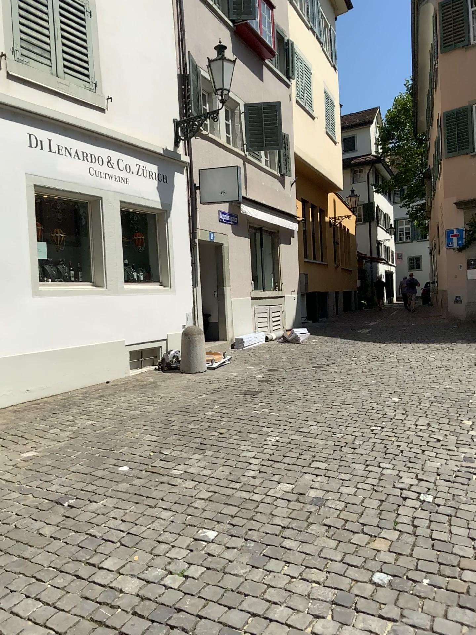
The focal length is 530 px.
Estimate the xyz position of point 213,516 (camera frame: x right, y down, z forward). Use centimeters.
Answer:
(-15, 119, 313)

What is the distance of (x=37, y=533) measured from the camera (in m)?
2.99

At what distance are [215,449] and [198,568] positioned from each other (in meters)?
1.87

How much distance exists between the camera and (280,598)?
7.70 ft

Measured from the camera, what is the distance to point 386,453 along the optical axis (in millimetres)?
4133

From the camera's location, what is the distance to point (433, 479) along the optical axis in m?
3.63

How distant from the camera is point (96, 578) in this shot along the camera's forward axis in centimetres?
252

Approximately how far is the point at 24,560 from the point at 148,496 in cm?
91

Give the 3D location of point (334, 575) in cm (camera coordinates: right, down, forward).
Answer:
(45, 123, 250)

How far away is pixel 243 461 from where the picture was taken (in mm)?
4098

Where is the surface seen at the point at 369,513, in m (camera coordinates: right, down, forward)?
(0.77, 1.17, 3.12)

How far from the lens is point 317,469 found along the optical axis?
12.7 feet

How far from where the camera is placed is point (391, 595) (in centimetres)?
236

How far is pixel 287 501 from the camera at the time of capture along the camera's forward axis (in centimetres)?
332
